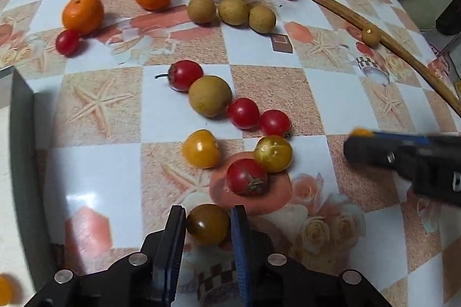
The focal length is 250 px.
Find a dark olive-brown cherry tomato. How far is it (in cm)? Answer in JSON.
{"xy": [208, 223], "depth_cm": 11.9}
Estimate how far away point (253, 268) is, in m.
0.074
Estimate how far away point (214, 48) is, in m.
0.188
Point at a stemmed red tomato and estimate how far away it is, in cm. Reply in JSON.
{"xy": [186, 74], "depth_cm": 15.3}
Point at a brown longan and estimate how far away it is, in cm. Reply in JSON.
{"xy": [210, 95], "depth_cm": 14.4}
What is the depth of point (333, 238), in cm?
14.0
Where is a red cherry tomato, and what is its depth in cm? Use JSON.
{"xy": [246, 176], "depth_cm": 13.2}
